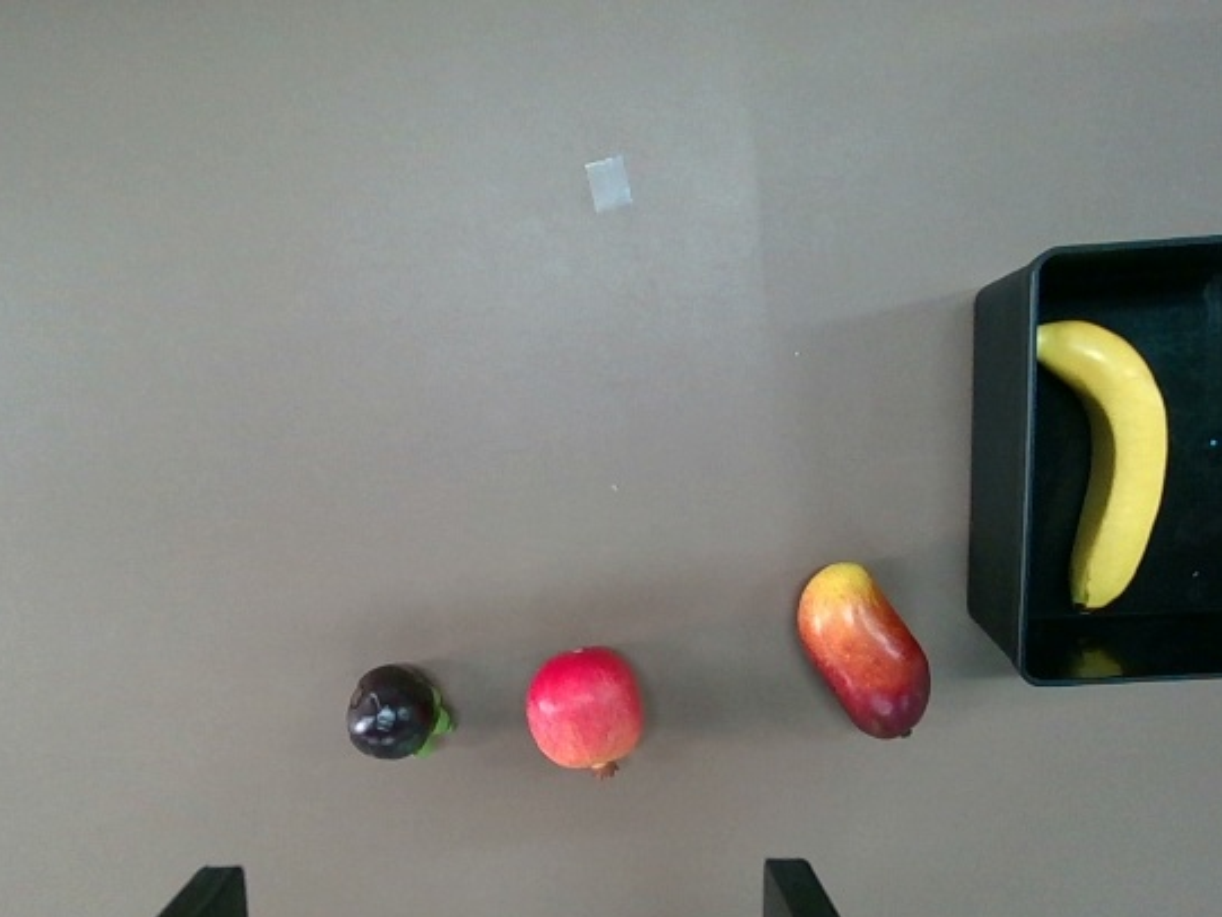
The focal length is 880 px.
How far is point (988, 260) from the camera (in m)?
0.549
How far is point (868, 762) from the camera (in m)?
0.620
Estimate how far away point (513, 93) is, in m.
0.543
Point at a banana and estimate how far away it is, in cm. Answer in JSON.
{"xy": [1114, 452], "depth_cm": 53.5}
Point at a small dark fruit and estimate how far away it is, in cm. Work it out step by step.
Location: (391, 712)
Endpoints: (351, 737), (438, 688)
Apparent size = √((438 − 351)² + (737 − 688)²) = 100 px
Physical size ≈ 6.6 cm
Distance from the camera = focal length × physical size ÷ apparent size = 880 × 6.6 ÷ 100 = 58.1 cm
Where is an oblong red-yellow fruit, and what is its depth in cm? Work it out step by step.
Location: (863, 649)
Endpoints: (812, 577), (915, 725)
Apparent size = √((915 − 812)² + (725 − 577)²) = 180 px
Physical size ≈ 11.4 cm
Distance from the camera = focal length × physical size ÷ apparent size = 880 × 11.4 ÷ 180 = 55.7 cm
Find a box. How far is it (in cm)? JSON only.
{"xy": [997, 473], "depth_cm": 52.7}
